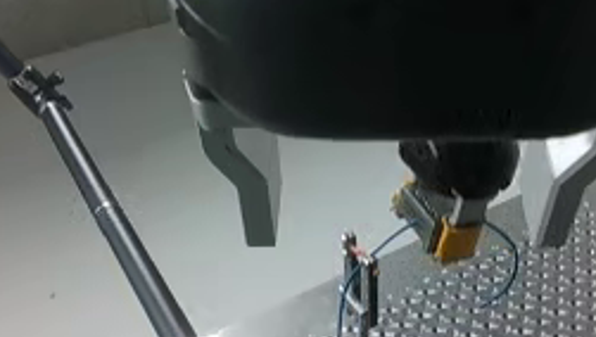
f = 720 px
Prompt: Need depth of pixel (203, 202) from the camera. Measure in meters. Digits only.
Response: 1.92

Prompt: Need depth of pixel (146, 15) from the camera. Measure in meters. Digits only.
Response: 2.81

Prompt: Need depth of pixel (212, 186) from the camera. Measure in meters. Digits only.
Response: 1.97

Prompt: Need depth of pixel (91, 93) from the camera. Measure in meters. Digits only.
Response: 2.42

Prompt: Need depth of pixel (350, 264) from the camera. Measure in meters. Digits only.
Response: 0.47

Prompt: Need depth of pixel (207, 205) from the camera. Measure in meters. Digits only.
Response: 1.91

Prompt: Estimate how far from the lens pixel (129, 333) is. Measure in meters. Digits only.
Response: 1.58

